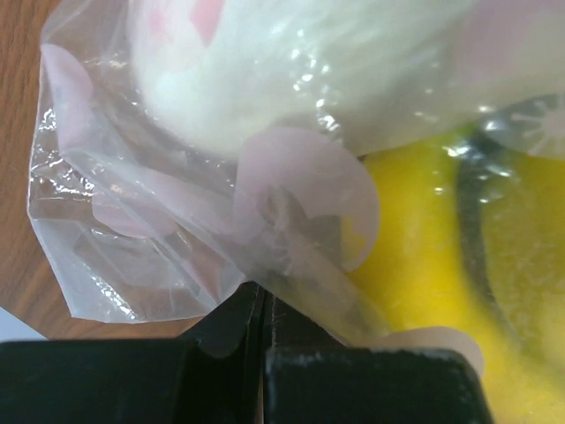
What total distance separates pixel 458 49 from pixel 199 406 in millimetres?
90

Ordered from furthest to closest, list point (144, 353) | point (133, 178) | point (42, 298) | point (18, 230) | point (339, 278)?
1. point (42, 298)
2. point (18, 230)
3. point (133, 178)
4. point (339, 278)
5. point (144, 353)

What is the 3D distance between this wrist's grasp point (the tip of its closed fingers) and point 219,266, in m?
0.022

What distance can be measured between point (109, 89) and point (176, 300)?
9.9 centimetres

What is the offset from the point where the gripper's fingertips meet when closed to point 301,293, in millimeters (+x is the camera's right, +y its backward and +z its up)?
(13, 34, -2)

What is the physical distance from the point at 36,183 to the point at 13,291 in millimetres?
119

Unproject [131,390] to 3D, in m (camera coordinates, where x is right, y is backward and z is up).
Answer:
(-0.014, -0.031, -0.016)

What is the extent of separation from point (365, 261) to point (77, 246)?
140 millimetres

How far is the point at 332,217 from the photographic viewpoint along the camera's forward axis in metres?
0.105

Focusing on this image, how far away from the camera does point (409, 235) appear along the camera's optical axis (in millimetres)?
95

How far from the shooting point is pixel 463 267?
0.094 meters

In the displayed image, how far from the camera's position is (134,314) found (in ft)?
0.589

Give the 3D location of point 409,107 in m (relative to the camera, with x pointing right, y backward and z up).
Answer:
(0.032, -0.090, 0.028)

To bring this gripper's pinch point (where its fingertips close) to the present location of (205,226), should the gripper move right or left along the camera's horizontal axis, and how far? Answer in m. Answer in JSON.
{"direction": "left", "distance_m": 0.022}

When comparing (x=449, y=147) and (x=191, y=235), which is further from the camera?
(x=191, y=235)

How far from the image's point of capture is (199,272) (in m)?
0.145

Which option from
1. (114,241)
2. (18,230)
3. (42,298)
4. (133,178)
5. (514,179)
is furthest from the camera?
(42,298)

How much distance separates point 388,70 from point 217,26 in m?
0.049

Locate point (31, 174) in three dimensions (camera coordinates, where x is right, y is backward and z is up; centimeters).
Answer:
(-11.8, -15.6, 1.9)

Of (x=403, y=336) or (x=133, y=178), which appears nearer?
(x=403, y=336)

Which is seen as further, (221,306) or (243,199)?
(243,199)

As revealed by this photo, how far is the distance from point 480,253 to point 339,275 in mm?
40

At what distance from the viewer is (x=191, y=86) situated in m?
0.106

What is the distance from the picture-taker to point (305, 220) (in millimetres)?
110

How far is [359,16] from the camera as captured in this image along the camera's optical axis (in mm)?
84

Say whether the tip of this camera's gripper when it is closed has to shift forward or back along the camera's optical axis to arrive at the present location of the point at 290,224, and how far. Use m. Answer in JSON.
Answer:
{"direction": "back", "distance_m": 0.035}

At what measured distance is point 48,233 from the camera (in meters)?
0.168
